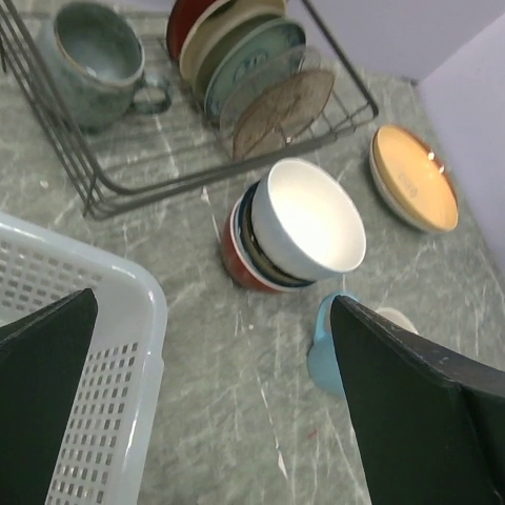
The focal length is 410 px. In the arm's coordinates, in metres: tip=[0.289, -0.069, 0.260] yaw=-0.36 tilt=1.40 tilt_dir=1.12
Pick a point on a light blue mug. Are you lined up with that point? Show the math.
Light blue mug: pixel (321, 360)
Spot straight below the gripper: (95, 389)
Offset right in the image: about 0.240 m
Offset up in the image: about 0.058 m
Image right, in the arm's axes = (cos(yaw), sin(yaw)) = (cos(-0.36), sin(-0.36)) = (0.936, -0.352)
Image up, in the arm's axes = (-sin(yaw), cos(yaw)) = (0.352, 0.936)
Move = offset right * image right + offset up * image up = 0.240 * (0.936, -0.352) + 0.058 * (0.352, 0.936) = (0.245, -0.030) m
Target = tip + move = (0.289, -0.069) + (0.245, -0.030) = (0.534, -0.099) m
Distance to move = sqrt(0.245^2 + (-0.030)^2) = 0.247 m
Lined up (within 0.02 m)? 0.247 >= 0.02, so no
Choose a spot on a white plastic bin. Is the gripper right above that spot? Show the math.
White plastic bin: pixel (1, 267)
Spot straight below the gripper: (95, 389)
Offset right in the image: about -0.081 m
Offset up in the image: about 0.072 m
Image right, in the arm's axes = (cos(yaw), sin(yaw)) = (cos(-0.36), sin(-0.36)) = (0.936, -0.352)
Image up, in the arm's axes = (-sin(yaw), cos(yaw)) = (0.352, 0.936)
Move = offset right * image right + offset up * image up = -0.081 * (0.936, -0.352) + 0.072 * (0.352, 0.936) = (-0.050, 0.096) m
Target = tip + move = (0.289, -0.069) + (-0.050, 0.096) = (0.239, 0.027) m
Distance to move = sqrt((-0.050)^2 + 0.096^2) = 0.108 m
Lined up (within 0.02 m)? 0.108 >= 0.02, so no
